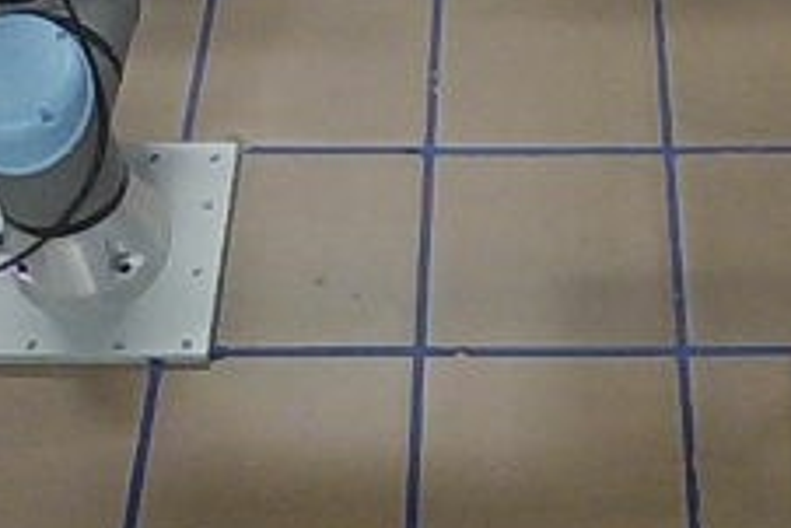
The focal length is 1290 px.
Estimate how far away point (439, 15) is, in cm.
138.9
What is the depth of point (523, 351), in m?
1.18
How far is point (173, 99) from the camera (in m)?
1.33
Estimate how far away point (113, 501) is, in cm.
111.0
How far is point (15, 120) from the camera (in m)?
1.02
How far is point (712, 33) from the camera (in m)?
1.38
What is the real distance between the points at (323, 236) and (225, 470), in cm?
26.3
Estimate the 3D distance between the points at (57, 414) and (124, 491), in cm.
10.3
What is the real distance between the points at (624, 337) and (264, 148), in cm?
42.2
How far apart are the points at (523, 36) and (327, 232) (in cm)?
32.2
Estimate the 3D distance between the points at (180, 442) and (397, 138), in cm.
38.7
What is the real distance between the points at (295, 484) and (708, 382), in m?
0.38
